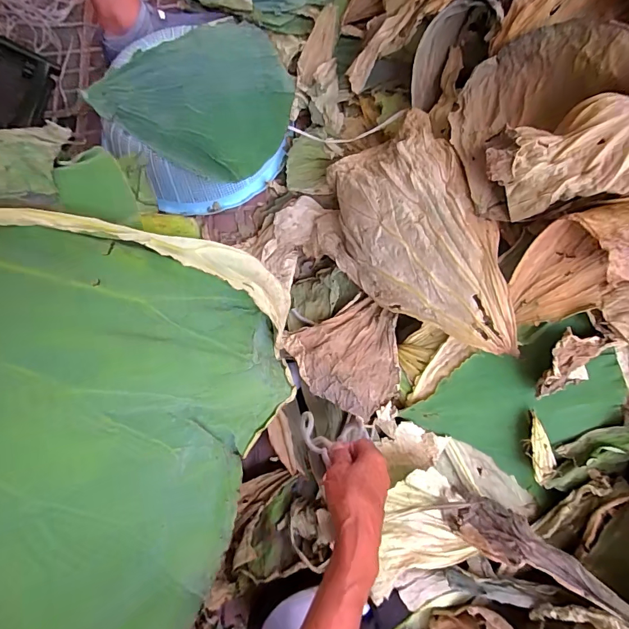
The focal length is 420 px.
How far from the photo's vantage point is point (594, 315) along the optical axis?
48.7cm

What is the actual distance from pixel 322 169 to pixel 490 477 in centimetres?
55.0

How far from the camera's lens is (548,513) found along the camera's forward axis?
0.557 meters

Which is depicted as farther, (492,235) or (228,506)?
(492,235)

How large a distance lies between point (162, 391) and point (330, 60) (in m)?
0.735

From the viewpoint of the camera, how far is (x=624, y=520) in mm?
515

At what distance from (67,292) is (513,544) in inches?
21.81

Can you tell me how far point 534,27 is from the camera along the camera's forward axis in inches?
20.65

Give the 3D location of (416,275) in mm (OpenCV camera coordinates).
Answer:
(137, -52, 555)

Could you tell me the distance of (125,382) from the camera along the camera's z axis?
260mm

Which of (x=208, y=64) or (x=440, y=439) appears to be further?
(x=208, y=64)

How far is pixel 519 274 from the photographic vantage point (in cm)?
49.6

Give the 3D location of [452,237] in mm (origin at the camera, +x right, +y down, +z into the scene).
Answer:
(174, -96, 522)

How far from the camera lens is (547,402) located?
0.544 meters

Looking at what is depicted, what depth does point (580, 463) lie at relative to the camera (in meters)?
0.542

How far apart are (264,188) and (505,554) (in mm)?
664

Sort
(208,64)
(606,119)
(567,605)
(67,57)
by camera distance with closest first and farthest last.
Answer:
(606,119), (567,605), (208,64), (67,57)

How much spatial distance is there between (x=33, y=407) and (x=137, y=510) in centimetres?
9.6

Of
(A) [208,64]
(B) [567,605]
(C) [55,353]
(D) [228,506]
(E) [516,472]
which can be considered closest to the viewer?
(C) [55,353]

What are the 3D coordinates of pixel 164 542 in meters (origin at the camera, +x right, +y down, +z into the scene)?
(-0.106, 0.161, 0.294)

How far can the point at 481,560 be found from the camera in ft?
1.850

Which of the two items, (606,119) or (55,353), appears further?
(606,119)

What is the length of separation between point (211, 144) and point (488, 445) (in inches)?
24.28
